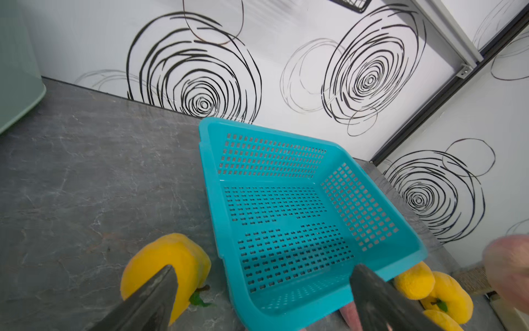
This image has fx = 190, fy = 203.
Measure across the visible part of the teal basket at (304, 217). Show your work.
Actual size ≈ 26.1 cm
Opposite edges: (240, 123), (345, 305)
Apparent size = sqrt((345 - 240)^2 + (305 - 123)^2) = 210 px
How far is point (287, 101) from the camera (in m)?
0.549
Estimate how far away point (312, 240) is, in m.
0.349
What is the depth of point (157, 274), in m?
0.084
